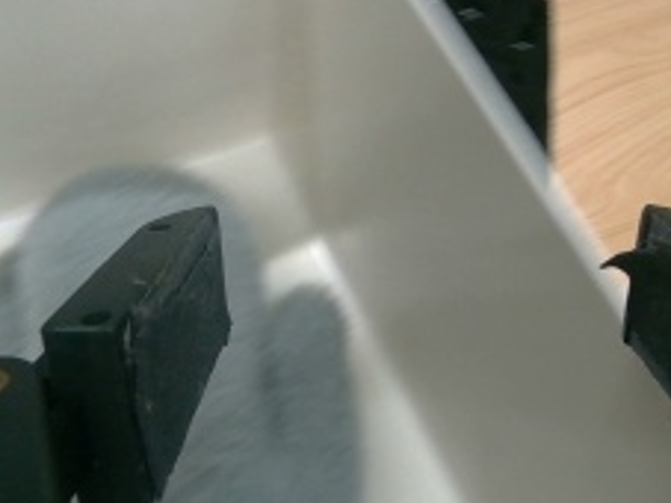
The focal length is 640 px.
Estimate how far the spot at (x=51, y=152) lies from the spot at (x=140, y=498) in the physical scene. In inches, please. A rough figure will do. about 7 inches
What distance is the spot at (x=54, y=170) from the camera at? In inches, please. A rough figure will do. about 9 inches
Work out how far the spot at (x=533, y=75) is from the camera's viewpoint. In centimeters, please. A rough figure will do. about 32 centimeters
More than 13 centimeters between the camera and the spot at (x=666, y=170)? yes
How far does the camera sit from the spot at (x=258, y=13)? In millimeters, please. about 223 millimeters
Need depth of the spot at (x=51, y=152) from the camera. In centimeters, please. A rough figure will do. about 23 centimeters
